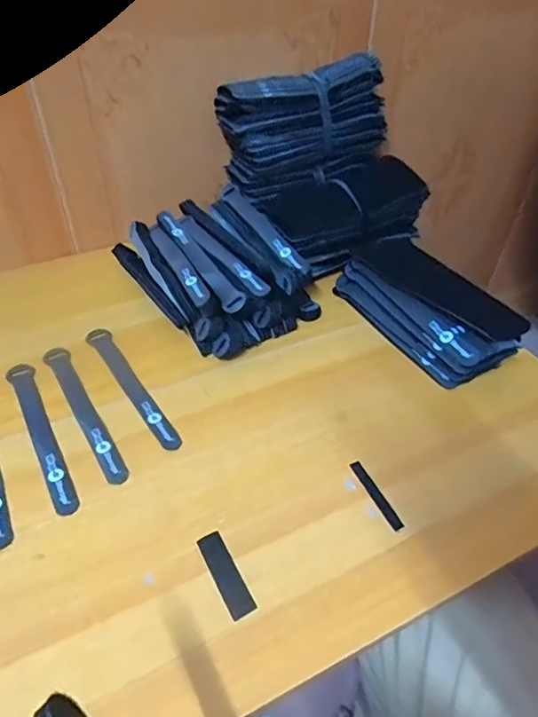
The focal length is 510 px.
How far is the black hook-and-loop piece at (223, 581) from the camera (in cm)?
39.5
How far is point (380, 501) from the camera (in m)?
0.443
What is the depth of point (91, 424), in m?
0.509
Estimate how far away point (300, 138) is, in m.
0.636
